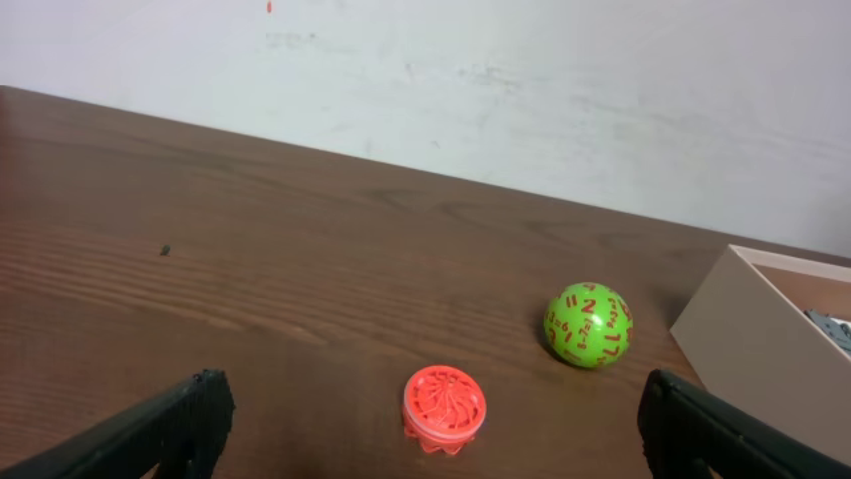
In an upside-down mirrored copy of this picture, flipped only top to bottom, which half holds the green numbered ball: left or right?
Answer:
right
Hooking the green numbered ball and towing it rightward across the picture would take it which way, away from the centre or toward the centre?
Answer:
away from the centre
